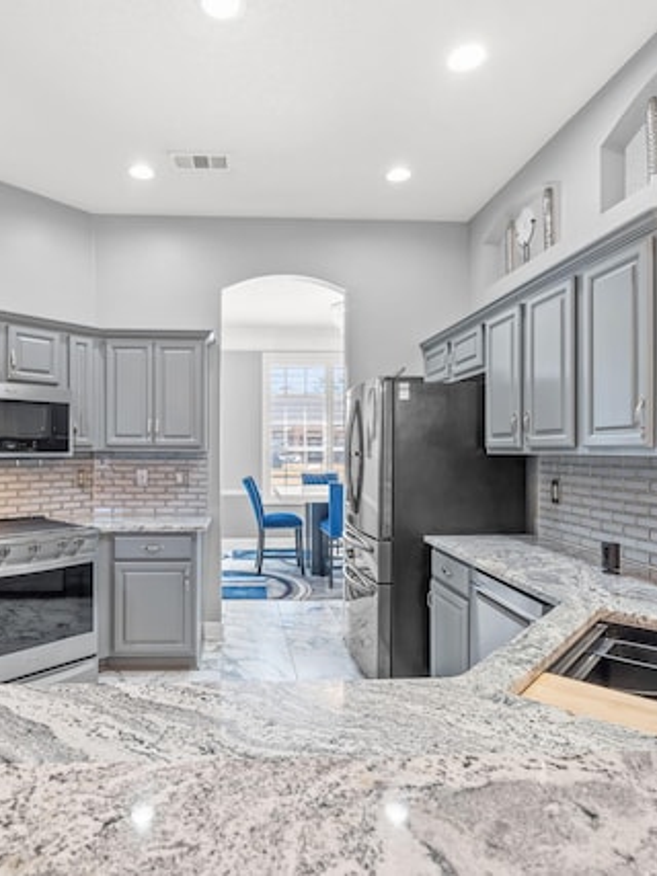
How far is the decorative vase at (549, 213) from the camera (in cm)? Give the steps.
Endpoints: (548, 186), (550, 247)
True span ≈ 32.0 cm
Apparent span = sqrt((550 - 548)^2 + (247 - 186)^2) = 61 px
Focal length ≈ 610 px
Depth = focal length * true span / apparent span = 610 * 32.0 / 61 = 320.0 cm
